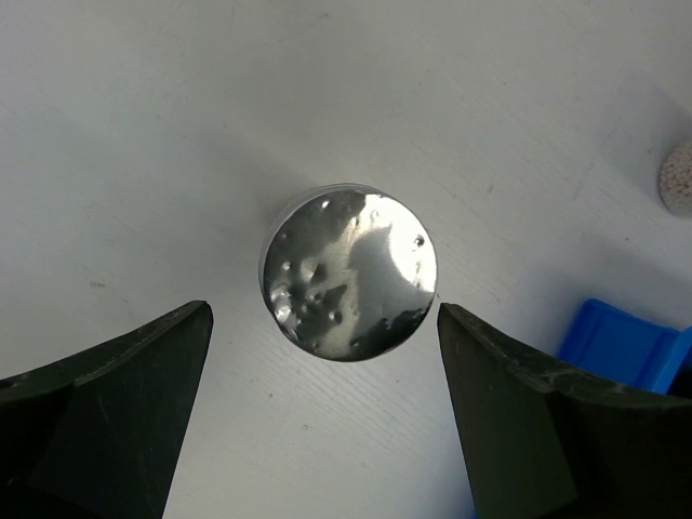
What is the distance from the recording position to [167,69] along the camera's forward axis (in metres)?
0.255

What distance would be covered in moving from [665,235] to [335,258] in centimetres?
30.2

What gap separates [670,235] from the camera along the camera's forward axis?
0.310 metres

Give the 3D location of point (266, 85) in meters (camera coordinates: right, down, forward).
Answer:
(-0.044, -0.110, 0.263)

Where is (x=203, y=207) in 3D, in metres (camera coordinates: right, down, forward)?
(-0.085, -0.036, 0.270)

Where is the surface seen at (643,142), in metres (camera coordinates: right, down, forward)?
(0.216, -0.086, 0.296)

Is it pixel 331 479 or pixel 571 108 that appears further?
pixel 331 479

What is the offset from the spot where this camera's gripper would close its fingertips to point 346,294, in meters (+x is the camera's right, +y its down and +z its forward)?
(0.008, -0.007, -0.017)

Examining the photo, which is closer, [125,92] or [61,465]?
[61,465]

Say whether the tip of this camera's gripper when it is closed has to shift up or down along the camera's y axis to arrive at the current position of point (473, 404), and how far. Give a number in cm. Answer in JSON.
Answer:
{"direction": "down", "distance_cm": 2.0}

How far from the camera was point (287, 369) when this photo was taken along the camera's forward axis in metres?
0.293

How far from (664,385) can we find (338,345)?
20.8cm

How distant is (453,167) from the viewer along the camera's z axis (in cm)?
28.4

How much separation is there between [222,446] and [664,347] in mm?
284

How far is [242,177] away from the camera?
0.885 ft

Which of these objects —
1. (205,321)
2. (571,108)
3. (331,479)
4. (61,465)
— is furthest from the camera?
(331,479)

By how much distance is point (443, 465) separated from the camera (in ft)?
1.046

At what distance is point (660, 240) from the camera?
1.016 feet

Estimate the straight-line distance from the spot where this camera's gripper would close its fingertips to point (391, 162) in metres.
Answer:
0.159

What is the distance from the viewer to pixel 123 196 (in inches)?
10.36

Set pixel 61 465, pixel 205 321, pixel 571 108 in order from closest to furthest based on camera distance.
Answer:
pixel 61 465 < pixel 205 321 < pixel 571 108

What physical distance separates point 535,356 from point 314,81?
0.226 metres

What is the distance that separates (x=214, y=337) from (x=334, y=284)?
0.178 metres

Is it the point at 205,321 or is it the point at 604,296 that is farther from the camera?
the point at 604,296

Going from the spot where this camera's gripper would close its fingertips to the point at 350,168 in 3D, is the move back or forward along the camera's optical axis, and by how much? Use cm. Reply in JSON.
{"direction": "forward", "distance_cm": 12.7}

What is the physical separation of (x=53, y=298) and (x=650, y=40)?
0.431 m

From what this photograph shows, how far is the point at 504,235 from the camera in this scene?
295 millimetres
